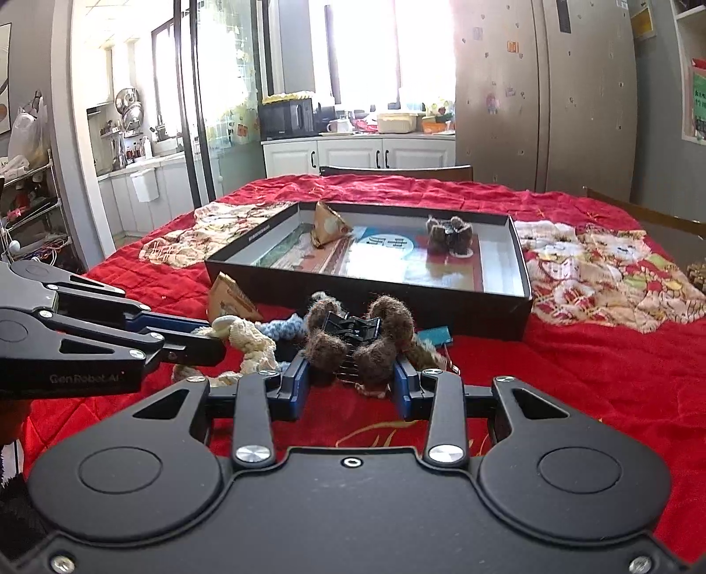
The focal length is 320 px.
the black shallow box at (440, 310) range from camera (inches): 10.2
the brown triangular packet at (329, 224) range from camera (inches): 16.9
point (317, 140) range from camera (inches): 79.8
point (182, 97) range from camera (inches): 62.8
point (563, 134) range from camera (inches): 45.4
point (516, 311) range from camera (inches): 9.2
